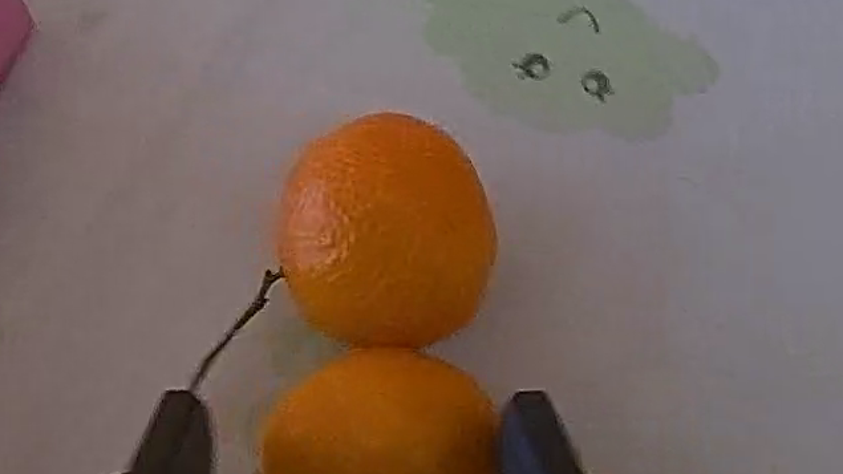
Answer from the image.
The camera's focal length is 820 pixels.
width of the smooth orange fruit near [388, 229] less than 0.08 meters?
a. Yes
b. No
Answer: a.
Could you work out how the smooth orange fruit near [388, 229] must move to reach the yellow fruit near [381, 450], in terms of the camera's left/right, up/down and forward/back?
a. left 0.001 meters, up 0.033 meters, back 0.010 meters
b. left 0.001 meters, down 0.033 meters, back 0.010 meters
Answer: b.
